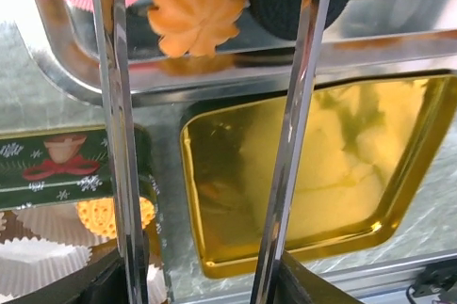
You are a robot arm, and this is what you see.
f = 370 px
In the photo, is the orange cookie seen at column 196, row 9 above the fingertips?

Yes.

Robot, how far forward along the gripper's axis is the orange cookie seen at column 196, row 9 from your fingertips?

Along the gripper's pointing direction, the orange cookie seen at column 196, row 9 lies ahead of the fingertips by 8.2 cm.

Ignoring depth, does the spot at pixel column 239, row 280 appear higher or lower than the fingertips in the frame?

The spot at pixel column 239, row 280 is lower in the frame.

